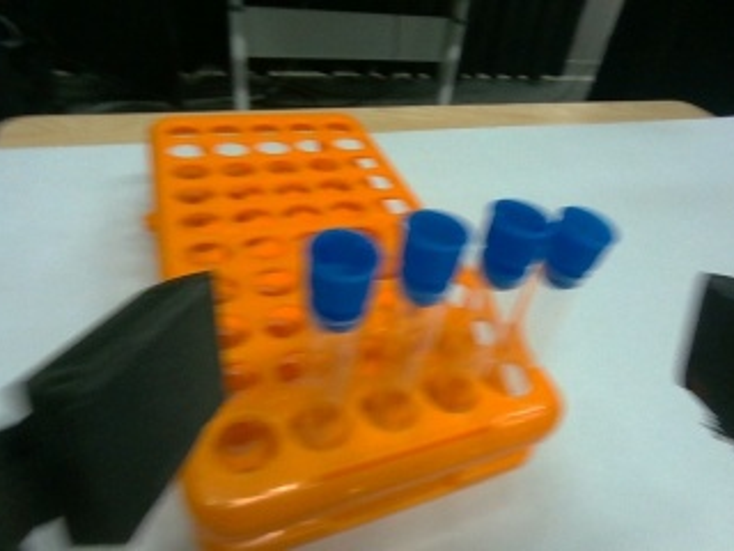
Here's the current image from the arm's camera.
<question>Which is further into the scene, pixel x=402, y=487 or the tubes located at x=432, y=260?</question>
<answer>pixel x=402, y=487</answer>
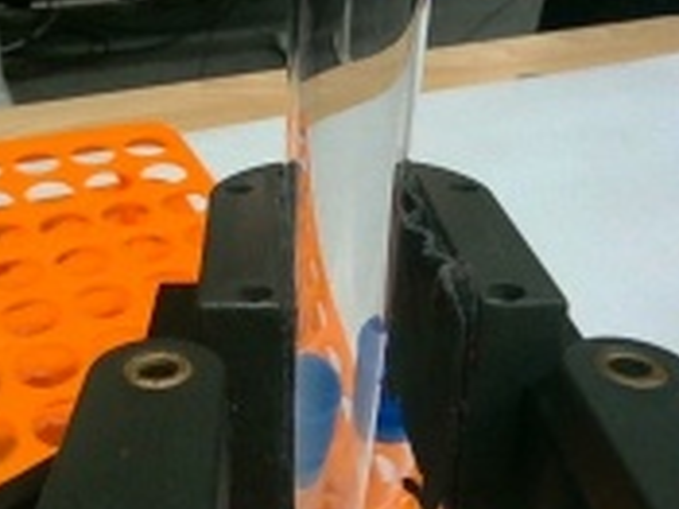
<question>Which is further into the scene, the capped tube located at x=355, y=134 or pixel x=514, y=165?</question>
<answer>pixel x=514, y=165</answer>
